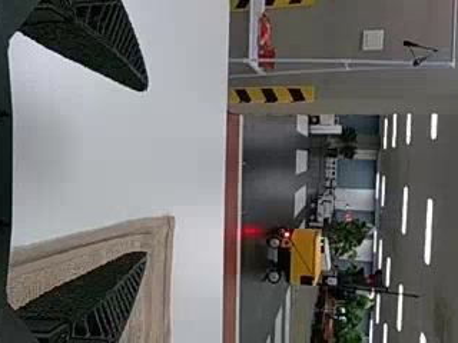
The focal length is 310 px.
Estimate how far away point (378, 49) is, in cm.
193.3
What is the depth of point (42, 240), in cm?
22.2
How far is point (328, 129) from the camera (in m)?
9.249
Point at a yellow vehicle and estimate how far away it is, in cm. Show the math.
Location: (298, 243)
Endpoints: (294, 283), (297, 229)
Span in pixels = √((297 − 294)² + (283 − 229)²) = 54 px
Actual span ≈ 75.3 cm
Depth = focal length × actual span / span in pixels = 310 × 75.3 / 54 = 432.3 cm
